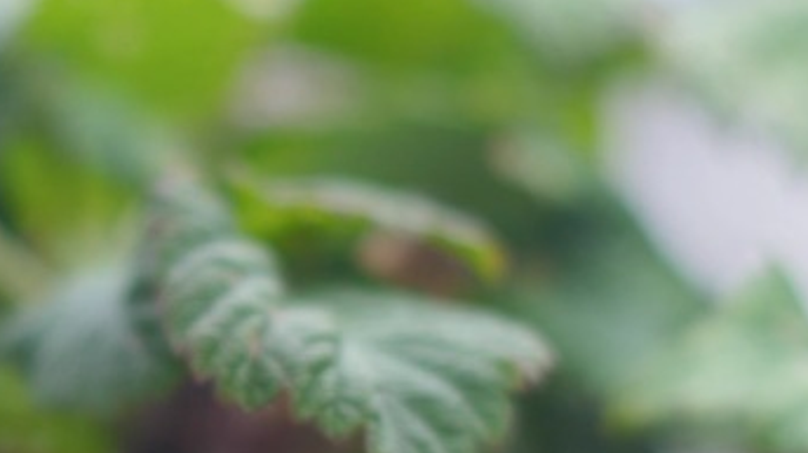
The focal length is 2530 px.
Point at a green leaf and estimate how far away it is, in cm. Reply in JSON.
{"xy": [339, 350], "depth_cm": 21.0}
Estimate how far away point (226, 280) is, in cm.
21.6
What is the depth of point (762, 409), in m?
0.24
